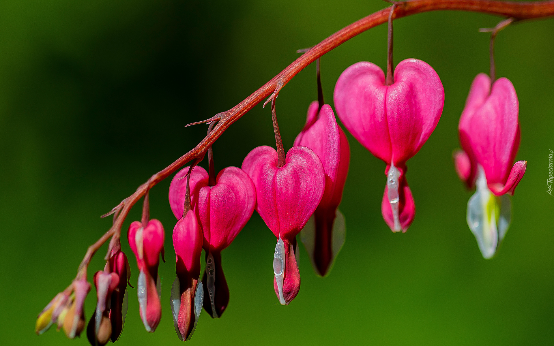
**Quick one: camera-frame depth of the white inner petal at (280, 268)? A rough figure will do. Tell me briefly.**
Approximately 8 cm.

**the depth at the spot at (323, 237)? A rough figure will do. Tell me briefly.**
Somewhere near 9 cm.

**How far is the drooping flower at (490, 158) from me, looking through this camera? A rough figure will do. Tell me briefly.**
Estimated at 10 cm.

